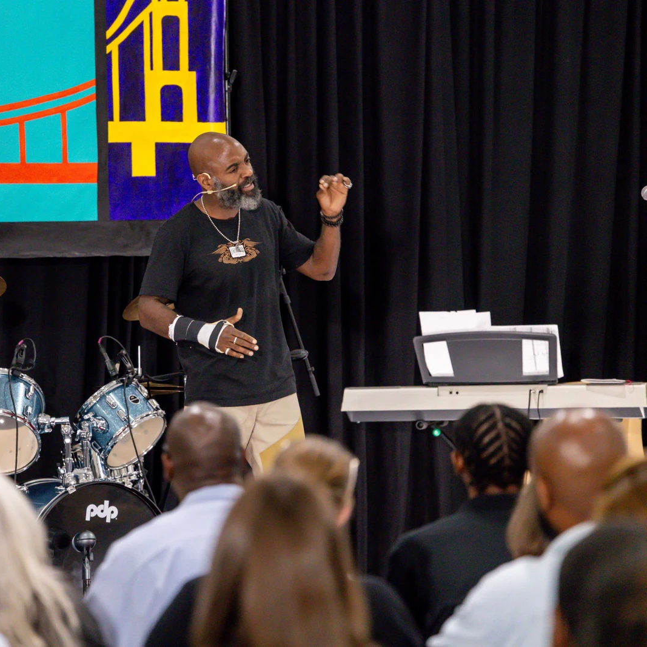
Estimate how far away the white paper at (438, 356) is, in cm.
798.0
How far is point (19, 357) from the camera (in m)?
9.117
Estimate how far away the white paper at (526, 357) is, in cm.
800.8
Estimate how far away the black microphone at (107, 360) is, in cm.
911.7
